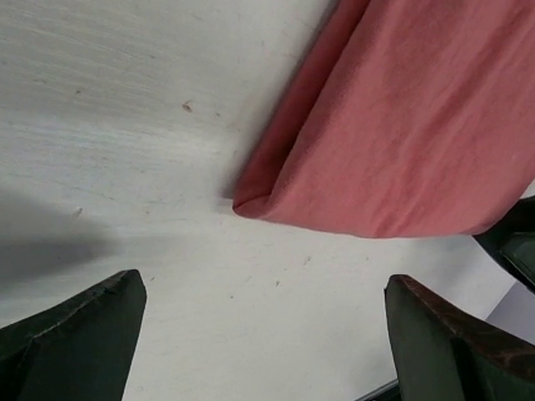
**Question:** The distance from the gripper fingertips to the fabric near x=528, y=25 is what?
**Answer:** 175 mm

